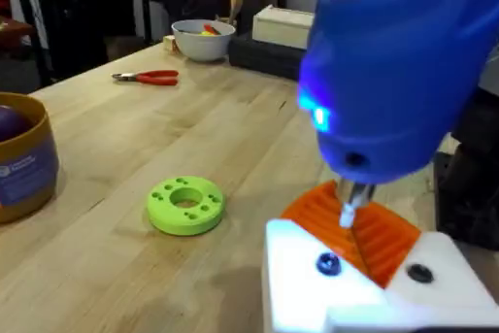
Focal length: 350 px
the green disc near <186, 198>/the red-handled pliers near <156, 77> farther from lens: The red-handled pliers.
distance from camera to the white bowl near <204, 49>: 32.3 in.
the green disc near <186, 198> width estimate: 3.4 in.
